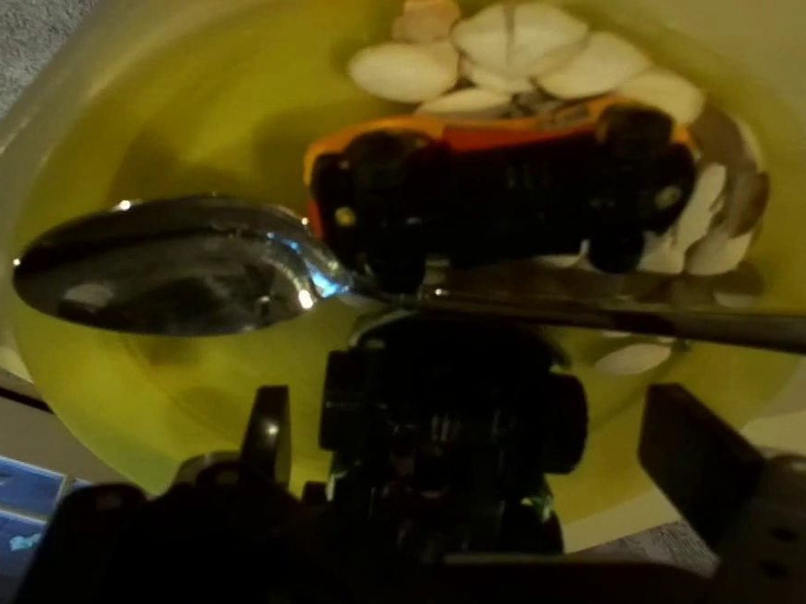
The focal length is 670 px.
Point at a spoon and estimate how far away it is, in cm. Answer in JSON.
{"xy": [186, 269], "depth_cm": 14.3}
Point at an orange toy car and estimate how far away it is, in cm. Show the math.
Pixel: (505, 190)
Edges: (309, 213), (695, 177)
Size in the image = √((695 − 309)² + (213 − 177)²) = 388 px
Physical size ≈ 7.1 cm
Distance from the camera = focal length × physical size ÷ size in the image = 670 × 7.1 ÷ 388 = 12.3 cm
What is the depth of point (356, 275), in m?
0.142
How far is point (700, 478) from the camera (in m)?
0.136
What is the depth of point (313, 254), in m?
0.143
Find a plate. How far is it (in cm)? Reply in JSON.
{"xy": [168, 110], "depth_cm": 13.1}
